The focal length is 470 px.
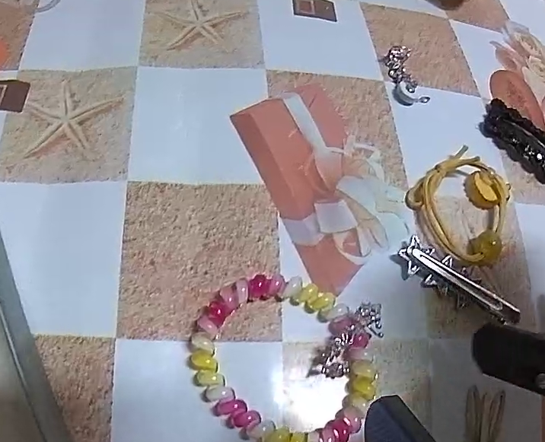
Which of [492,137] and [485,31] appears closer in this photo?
[492,137]

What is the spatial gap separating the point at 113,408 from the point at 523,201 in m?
0.222

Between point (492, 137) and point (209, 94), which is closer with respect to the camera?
point (209, 94)

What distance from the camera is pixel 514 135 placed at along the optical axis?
236 millimetres

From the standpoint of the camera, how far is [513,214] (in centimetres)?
22.3

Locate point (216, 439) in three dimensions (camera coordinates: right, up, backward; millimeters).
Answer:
(-18, -80, -158)

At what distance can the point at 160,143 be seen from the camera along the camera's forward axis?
20.3 cm

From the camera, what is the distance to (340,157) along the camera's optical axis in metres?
0.216

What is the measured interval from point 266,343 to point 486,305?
0.102 m

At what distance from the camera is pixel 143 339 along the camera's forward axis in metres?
0.168

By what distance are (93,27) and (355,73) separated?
5.58 inches

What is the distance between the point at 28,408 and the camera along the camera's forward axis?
14.5 centimetres

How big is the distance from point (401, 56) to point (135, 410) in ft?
0.747

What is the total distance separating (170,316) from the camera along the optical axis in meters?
0.173

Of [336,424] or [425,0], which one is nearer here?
[336,424]

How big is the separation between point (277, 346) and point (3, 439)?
111 millimetres

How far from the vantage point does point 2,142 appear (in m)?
0.190

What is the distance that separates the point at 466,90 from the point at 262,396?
0.203m

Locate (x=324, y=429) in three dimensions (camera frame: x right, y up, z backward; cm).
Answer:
(2.2, -7.8, -16.6)

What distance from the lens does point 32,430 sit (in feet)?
0.464

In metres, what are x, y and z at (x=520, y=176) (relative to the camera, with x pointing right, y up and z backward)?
(0.138, 0.026, -0.234)

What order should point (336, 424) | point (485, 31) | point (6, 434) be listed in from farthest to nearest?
point (485, 31) > point (336, 424) > point (6, 434)

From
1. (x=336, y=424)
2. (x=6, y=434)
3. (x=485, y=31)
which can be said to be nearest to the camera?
(x=6, y=434)
